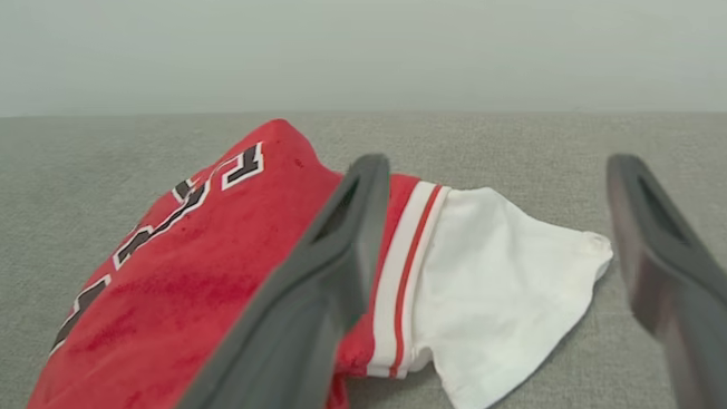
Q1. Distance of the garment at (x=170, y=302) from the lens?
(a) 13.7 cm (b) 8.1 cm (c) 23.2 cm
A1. c

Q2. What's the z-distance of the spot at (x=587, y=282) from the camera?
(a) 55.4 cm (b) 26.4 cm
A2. b

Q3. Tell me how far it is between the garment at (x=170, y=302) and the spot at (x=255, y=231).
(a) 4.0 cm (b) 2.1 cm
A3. a

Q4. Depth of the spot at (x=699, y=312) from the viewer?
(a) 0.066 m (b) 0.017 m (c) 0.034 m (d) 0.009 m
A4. a

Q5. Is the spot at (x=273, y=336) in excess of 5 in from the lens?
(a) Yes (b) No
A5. b

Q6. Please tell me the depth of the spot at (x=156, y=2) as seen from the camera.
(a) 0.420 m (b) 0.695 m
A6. b

